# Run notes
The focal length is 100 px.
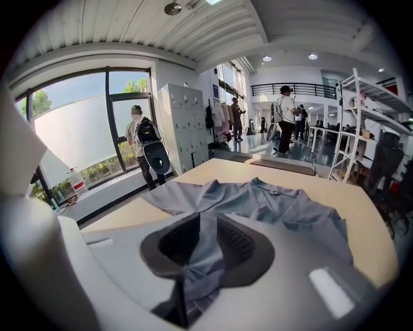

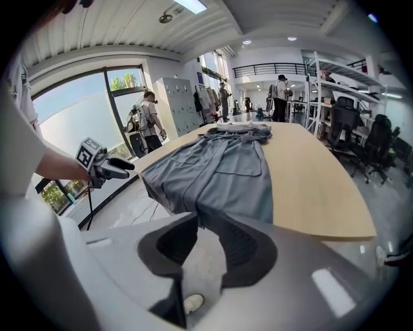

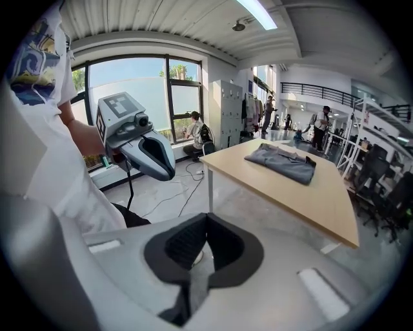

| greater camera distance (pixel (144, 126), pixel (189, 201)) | Pixel (189, 201) |
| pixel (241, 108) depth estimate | 8.1 ft |
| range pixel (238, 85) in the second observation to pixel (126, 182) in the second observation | 28.2 ft |
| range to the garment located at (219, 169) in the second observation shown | 1.0 ft |
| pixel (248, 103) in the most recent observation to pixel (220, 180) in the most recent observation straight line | 9.6 ft |
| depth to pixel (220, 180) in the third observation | 5.6 ft |
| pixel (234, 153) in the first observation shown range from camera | 8.3 ft |
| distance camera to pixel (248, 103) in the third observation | 9.4 ft |
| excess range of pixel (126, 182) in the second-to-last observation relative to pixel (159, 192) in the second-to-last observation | 4.5 ft |
